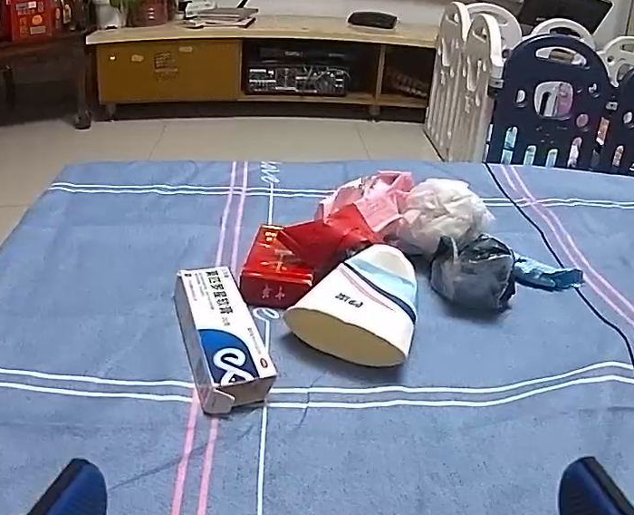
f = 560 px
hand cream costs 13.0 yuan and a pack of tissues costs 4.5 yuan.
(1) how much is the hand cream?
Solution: the hand cream is 13.0 yuan.
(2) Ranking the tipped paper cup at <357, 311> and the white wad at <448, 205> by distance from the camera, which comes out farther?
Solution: The white wad is deeper.
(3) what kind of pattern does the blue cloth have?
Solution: white and pink stripes
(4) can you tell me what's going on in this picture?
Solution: a few small boxes, crumpled plastic bags and a white cup-like item are sitting on a cloth-covered surface in a room, with two gripper tips showing at the bottom.
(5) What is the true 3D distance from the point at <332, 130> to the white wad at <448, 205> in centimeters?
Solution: Around 188.3cm, point to point.
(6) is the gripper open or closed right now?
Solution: it's open, with its two tips wide apart.
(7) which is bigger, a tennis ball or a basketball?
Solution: a basketball
